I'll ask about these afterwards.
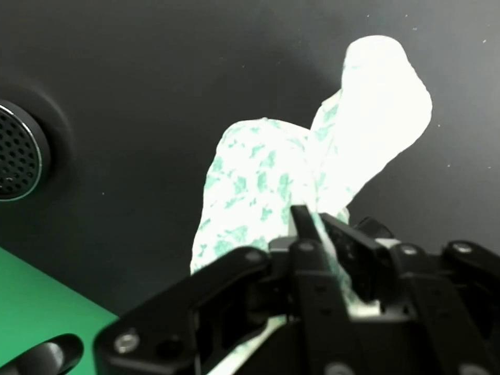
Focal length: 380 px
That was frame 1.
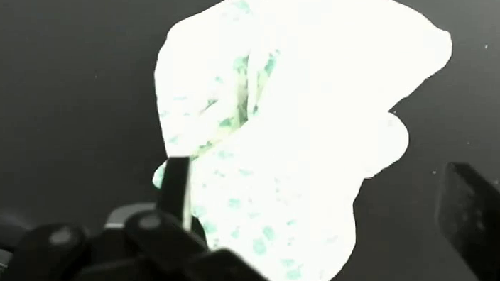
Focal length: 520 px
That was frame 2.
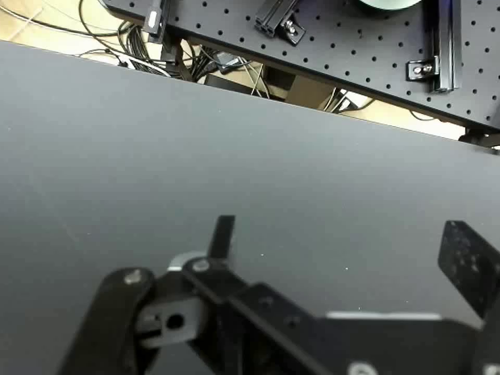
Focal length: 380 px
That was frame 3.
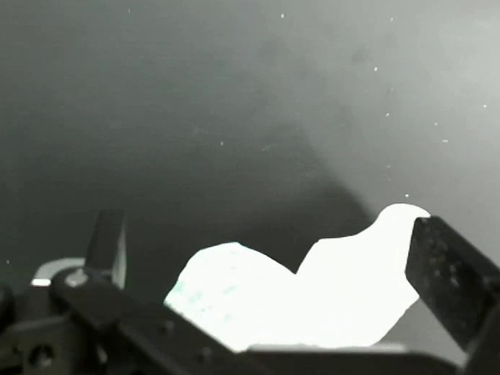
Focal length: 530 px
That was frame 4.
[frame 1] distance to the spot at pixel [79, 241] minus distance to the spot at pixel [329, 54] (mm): 88
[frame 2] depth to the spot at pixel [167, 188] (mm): 136
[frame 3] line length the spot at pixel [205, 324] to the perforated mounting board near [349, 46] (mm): 490
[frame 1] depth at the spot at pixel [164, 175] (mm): 357
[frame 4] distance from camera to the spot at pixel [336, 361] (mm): 98
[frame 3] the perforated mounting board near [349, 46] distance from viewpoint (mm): 520
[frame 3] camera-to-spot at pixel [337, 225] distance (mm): 530
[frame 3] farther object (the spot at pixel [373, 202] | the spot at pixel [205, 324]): spot at pixel [373, 202]
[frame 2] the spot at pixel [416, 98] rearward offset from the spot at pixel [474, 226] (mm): 221
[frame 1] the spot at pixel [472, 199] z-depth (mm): 348
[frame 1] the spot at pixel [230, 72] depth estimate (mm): 316
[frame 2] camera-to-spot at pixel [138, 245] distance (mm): 109
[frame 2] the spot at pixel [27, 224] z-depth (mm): 407
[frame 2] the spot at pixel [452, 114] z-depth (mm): 371
